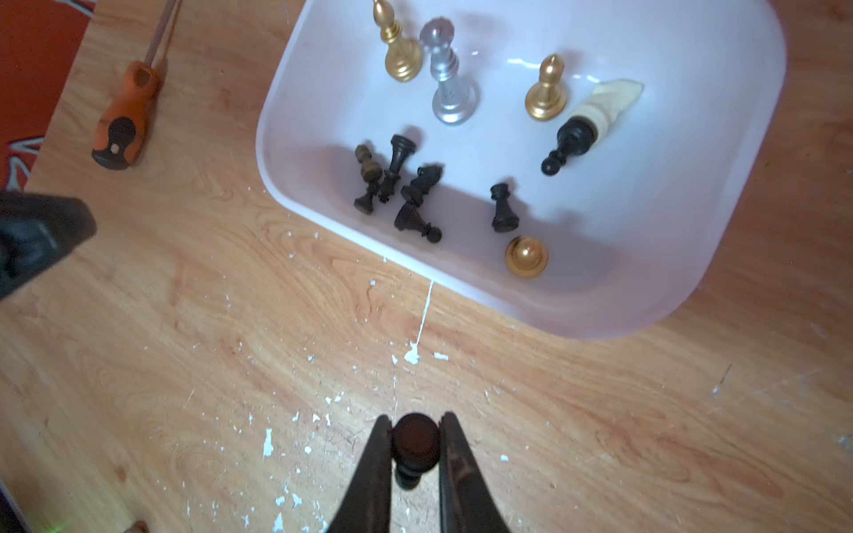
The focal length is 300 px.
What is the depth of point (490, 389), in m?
0.197
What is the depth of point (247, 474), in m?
0.244
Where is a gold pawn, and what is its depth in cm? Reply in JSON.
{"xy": [546, 98], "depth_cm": 19.0}
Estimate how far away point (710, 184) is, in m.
0.125
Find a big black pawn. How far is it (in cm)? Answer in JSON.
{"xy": [407, 220], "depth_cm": 21.2}
